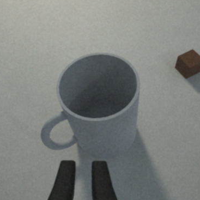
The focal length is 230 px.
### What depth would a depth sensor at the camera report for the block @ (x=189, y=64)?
approx. 13.4 inches

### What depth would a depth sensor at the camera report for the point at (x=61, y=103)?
approx. 8.8 inches

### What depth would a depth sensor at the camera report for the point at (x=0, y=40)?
approx. 17.9 inches

